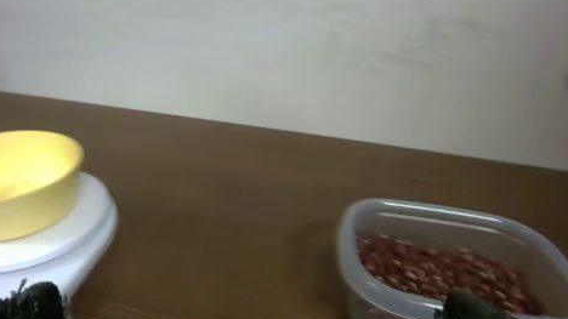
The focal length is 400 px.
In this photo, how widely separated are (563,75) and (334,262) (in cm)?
43.6

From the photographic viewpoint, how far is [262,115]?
631 millimetres

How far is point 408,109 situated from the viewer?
0.604m

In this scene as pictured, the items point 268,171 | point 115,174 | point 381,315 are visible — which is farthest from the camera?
point 268,171

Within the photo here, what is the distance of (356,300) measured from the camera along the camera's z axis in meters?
0.279

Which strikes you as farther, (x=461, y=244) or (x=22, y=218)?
(x=461, y=244)

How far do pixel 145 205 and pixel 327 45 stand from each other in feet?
1.114

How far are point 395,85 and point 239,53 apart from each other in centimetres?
23.4

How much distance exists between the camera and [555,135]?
0.600 metres

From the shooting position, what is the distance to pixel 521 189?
549mm

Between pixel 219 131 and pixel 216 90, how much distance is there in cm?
6.8

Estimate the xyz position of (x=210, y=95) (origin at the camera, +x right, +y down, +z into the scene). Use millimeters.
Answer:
(-118, -103, 623)

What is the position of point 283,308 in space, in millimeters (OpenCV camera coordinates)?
(-1, 120, 318)

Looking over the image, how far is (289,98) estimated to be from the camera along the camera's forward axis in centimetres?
61.4

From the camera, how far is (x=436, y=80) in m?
0.582

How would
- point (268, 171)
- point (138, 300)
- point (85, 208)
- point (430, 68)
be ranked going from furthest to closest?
point (430, 68), point (268, 171), point (85, 208), point (138, 300)

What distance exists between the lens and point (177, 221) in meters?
0.400

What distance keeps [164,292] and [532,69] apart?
0.553 meters

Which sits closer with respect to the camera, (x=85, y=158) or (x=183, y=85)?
(x=85, y=158)

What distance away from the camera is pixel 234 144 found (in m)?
0.570

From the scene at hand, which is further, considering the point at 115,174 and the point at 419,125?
the point at 419,125

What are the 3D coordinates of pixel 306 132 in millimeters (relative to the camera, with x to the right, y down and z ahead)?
(34, -43, 637)

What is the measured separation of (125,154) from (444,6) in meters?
0.468
